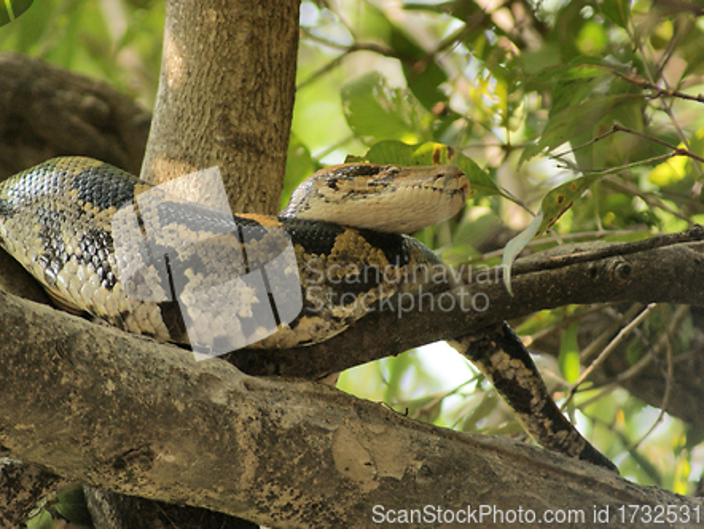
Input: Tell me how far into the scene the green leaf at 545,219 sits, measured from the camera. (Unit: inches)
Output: About 27.4 inches.
